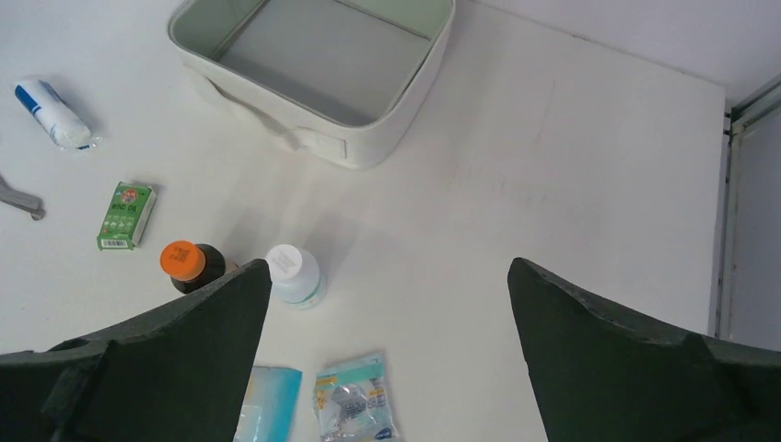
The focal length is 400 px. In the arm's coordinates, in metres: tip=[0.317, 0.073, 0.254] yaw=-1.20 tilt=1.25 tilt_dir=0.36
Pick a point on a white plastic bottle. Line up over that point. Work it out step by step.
White plastic bottle: pixel (294, 269)
Going straight down, the gripper lands at: (379, 329)
Error right in the image ≈ -0.067 m
Error up in the image ≈ 0.036 m
Image right, in the arm's axes = (cos(yaw), sin(yaw)) = (cos(-1.20), sin(-1.20)) = (0.362, -0.932)
Image up, in the arm's axes = (-sin(yaw), cos(yaw)) = (0.932, 0.362)
Move = error right × image right + error up × image up = -0.067 × (0.362, -0.932) + 0.036 × (0.932, 0.362) = (0.009, 0.075) m
Goal = tip + move = (0.317, 0.073) + (0.009, 0.075) = (0.326, 0.148) m
Length of the move = √(0.009² + 0.075²) = 0.076 m
Lined up already (within 0.02 m)? 0.076 ≥ 0.02, so no
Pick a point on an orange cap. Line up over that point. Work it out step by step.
Orange cap: pixel (182, 258)
Going straight down, the gripper lands at: (379, 329)
Error right in the image ≈ -0.151 m
Error up in the image ≈ 0.043 m
Image right, in the arm's axes = (cos(yaw), sin(yaw)) = (cos(-1.20), sin(-1.20)) = (0.362, -0.932)
Image up, in the arm's axes = (-sin(yaw), cos(yaw)) = (0.932, 0.362)
Move = error right × image right + error up × image up = -0.151 × (0.362, -0.932) + 0.043 × (0.932, 0.362) = (-0.015, 0.156) m
Goal = tip + move = (0.317, 0.073) + (-0.015, 0.156) = (0.302, 0.229) m
Length of the move = √((-0.015)² + 0.156²) = 0.157 m
Lined up already (within 0.02 m)? 0.157 ≥ 0.02, so no
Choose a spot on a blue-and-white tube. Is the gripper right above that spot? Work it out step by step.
Blue-and-white tube: pixel (61, 123)
Going straight down, the gripper lands at: (379, 329)
Error right in the image ≈ -0.336 m
Error up in the image ≈ 0.204 m
Image right, in the arm's axes = (cos(yaw), sin(yaw)) = (cos(-1.20), sin(-1.20)) = (0.362, -0.932)
Image up, in the arm's axes = (-sin(yaw), cos(yaw)) = (0.932, 0.362)
Move = error right × image right + error up × image up = -0.336 × (0.362, -0.932) + 0.204 × (0.932, 0.362) = (0.068, 0.387) m
Goal = tip + move = (0.317, 0.073) + (0.068, 0.387) = (0.385, 0.460) m
Length of the move = √(0.068² + 0.387²) = 0.393 m
Lined up (within 0.02 m)? 0.393 ≥ 0.02, so no
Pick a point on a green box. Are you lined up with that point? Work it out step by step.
Green box: pixel (134, 198)
Going straight down, the gripper lands at: (379, 329)
Error right in the image ≈ -0.249 m
Error up in the image ≈ 0.124 m
Image right, in the arm's axes = (cos(yaw), sin(yaw)) = (cos(-1.20), sin(-1.20)) = (0.362, -0.932)
Image up, in the arm's axes = (-sin(yaw), cos(yaw)) = (0.932, 0.362)
Move = error right × image right + error up × image up = -0.249 × (0.362, -0.932) + 0.124 × (0.932, 0.362) = (0.025, 0.277) m
Goal = tip + move = (0.317, 0.073) + (0.025, 0.277) = (0.342, 0.350) m
Length of the move = √(0.025² + 0.277²) = 0.278 m
Lined up (within 0.02 m)? 0.278 ≥ 0.02, so no
